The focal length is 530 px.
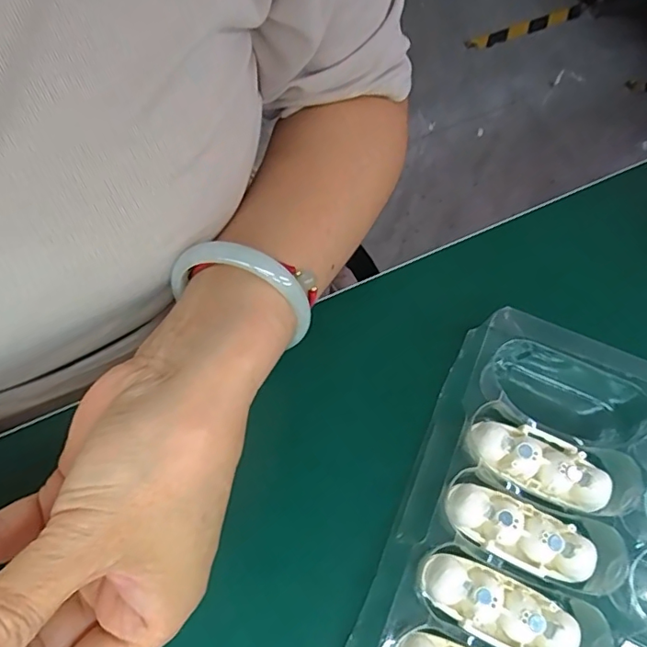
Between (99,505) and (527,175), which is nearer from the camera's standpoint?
(99,505)

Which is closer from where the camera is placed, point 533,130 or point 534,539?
point 534,539

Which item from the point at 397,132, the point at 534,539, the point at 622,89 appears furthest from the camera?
the point at 622,89

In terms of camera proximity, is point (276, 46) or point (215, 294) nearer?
point (215, 294)

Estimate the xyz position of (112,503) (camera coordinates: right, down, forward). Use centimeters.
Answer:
(-6.2, 5.2, 15.6)

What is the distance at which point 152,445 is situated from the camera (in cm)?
16.1

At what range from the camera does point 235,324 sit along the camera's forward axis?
19.4 centimetres

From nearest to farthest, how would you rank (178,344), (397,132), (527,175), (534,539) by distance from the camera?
1. (178,344)
2. (534,539)
3. (397,132)
4. (527,175)

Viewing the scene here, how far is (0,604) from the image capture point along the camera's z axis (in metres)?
0.14

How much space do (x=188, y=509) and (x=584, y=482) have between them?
0.17m

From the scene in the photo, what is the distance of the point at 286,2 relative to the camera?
0.20 m

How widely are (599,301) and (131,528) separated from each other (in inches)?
12.34

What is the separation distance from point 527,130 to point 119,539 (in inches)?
56.85

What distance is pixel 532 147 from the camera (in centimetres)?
133.7

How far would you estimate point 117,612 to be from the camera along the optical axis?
17.2cm

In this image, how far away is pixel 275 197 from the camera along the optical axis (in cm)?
24.2

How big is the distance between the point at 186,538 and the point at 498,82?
62.23 inches

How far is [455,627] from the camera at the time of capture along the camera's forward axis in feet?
0.69

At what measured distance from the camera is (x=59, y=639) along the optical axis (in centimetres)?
17.9

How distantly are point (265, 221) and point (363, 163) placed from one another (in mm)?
59

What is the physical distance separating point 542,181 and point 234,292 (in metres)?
1.29

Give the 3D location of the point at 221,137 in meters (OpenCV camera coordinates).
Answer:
(-0.039, -0.071, 0.205)

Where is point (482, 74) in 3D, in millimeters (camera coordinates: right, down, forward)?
(451, -702, 1510)
